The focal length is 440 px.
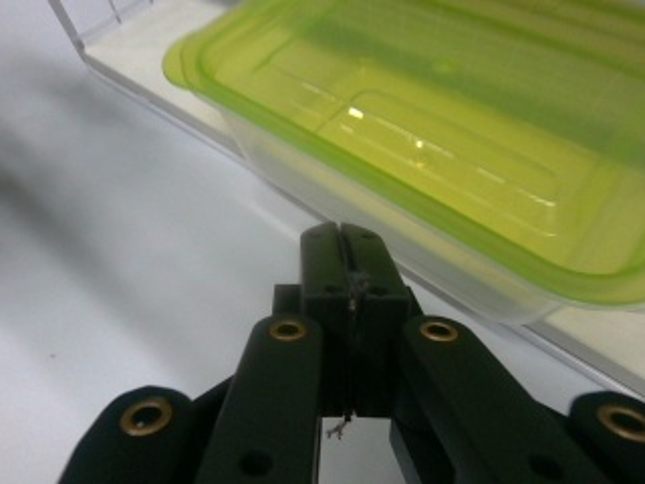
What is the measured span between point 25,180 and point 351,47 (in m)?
0.172

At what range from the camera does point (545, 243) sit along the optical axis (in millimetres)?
156

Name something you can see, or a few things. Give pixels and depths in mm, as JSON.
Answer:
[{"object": "container", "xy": [490, 172], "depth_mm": 174}]

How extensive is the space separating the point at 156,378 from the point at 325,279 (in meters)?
0.096

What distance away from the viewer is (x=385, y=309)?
0.259ft

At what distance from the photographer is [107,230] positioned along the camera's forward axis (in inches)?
7.20

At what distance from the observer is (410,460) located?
7.0cm

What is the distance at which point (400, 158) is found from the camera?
0.180m

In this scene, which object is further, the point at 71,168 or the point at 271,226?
the point at 71,168

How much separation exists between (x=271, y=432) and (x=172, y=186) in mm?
163

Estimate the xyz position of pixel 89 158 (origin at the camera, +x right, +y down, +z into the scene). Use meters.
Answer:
(-0.114, -0.041, 0.207)

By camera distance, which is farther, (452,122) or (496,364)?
(452,122)

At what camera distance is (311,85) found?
206 millimetres

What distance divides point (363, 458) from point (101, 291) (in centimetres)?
11.5

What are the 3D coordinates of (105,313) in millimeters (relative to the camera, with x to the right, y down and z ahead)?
(-83, 27, 162)

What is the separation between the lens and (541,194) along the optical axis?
16.7 centimetres

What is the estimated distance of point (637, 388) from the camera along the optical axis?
0.134m

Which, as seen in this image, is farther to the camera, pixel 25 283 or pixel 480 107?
pixel 480 107
